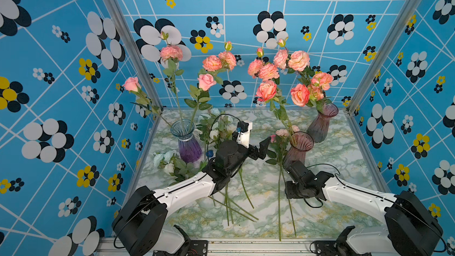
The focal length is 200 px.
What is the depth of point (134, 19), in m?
0.86
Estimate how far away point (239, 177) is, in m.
0.94
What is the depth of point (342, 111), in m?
1.23
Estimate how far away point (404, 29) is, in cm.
85.2
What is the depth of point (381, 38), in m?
0.92
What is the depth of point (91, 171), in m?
0.72
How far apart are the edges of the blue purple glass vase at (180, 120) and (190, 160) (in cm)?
21.1
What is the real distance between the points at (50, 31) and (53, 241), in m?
0.61
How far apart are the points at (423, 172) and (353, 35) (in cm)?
64.0
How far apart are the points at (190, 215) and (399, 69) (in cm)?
110.7
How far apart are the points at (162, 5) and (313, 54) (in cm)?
71.3
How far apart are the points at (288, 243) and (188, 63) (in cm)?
92.7
